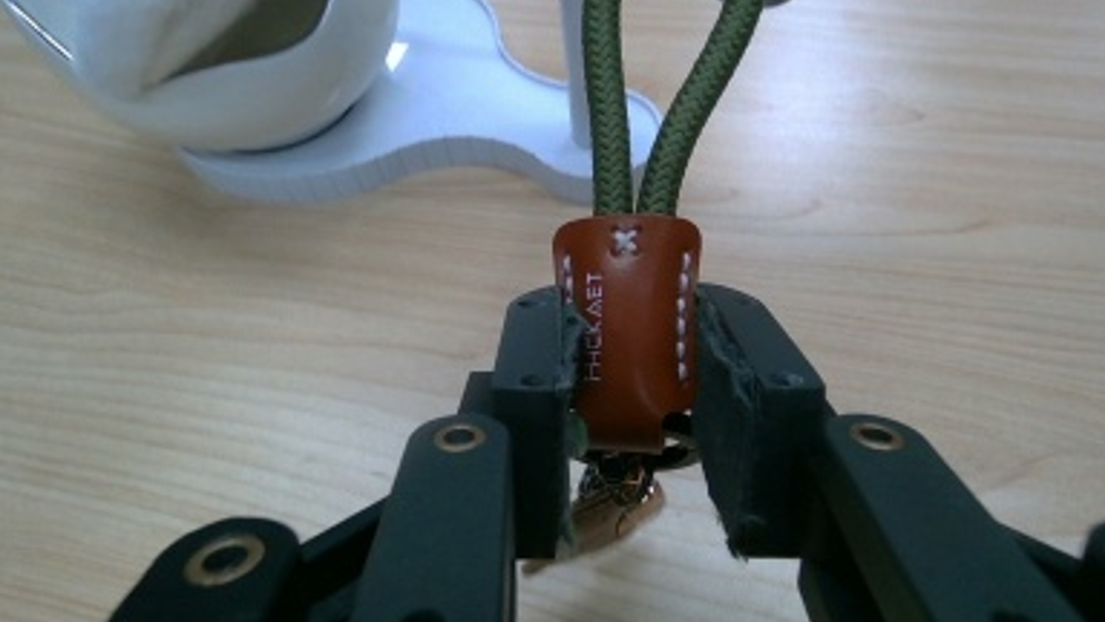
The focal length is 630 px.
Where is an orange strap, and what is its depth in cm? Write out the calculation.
Location: (625, 254)
Endpoints: (627, 217), (627, 450)
Size in the image = 450 - 217 = 233 px
Physical size ≈ 3.5 cm
Depth = focal length · physical size / size in the image = 630 · 3.5 / 233 = 9.5 cm
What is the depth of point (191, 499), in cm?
19.9
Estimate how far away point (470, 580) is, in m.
0.051
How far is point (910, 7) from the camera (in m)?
0.330
